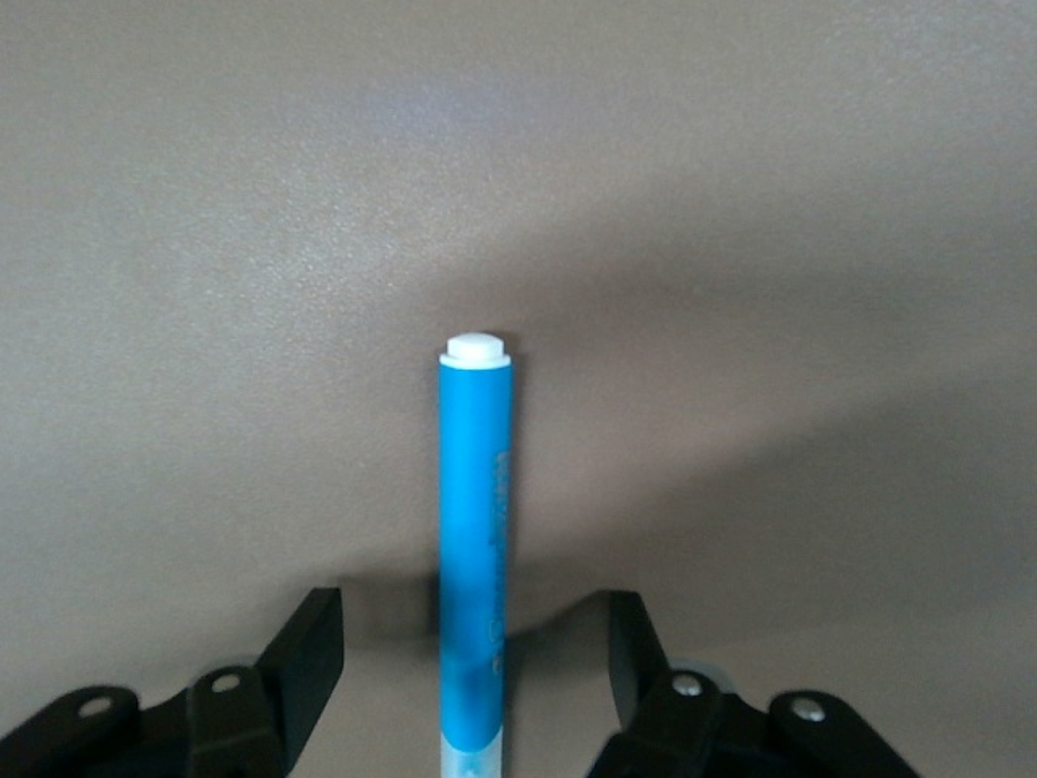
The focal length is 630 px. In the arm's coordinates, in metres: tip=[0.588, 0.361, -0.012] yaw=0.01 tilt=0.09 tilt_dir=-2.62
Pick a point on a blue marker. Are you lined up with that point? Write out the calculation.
Blue marker: pixel (478, 550)
Where the gripper would land: (481, 619)
Gap right in the image ≈ 0.003 m
Gap up in the image ≈ 0.027 m
Image right, in the arm's axes = (cos(yaw), sin(yaw)) = (cos(0.01), sin(0.01)) = (1.000, 0.010)
Image up, in the arm's axes = (-sin(yaw), cos(yaw)) = (-0.010, 1.000)
Move = gap right * image right + gap up * image up = 0.003 * (1.000, 0.010) + 0.027 * (-0.010, 1.000) = (0.003, 0.027) m
Target = tip + move = (0.588, 0.361) + (0.003, 0.027) = (0.591, 0.388) m
Length of the move = sqrt(0.003^2 + 0.027^2) = 0.027 m
Lined up (within 0.02 m)? 0.027 >= 0.02, so no
